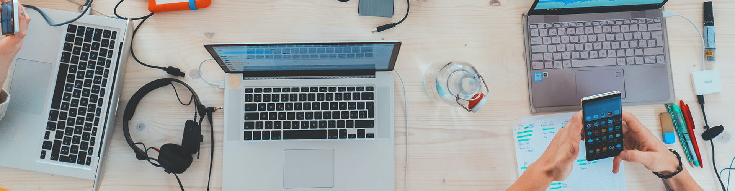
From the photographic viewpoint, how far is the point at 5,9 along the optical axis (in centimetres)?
72

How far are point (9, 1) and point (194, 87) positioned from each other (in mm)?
368

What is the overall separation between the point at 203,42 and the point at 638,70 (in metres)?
1.06

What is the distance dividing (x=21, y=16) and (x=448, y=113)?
0.92 metres

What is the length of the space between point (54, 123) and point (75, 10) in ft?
0.94

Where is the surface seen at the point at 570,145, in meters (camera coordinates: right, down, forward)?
(0.41, 0.10, 0.75)

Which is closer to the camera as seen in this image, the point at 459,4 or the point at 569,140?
the point at 569,140

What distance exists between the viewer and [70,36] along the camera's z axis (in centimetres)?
83

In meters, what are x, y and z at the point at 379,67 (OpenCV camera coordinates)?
(0.03, -0.06, 0.84)

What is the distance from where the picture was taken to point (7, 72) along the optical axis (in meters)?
0.79

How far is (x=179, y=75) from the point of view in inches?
35.4

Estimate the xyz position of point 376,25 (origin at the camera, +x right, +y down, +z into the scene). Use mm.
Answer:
(22, -175, 927)

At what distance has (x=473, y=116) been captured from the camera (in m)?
0.90

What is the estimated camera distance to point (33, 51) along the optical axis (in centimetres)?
83

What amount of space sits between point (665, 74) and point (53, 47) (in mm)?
1425

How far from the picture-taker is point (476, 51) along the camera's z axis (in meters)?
0.92

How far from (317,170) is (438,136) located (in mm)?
299

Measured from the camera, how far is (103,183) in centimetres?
86

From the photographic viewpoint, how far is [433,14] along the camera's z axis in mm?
934
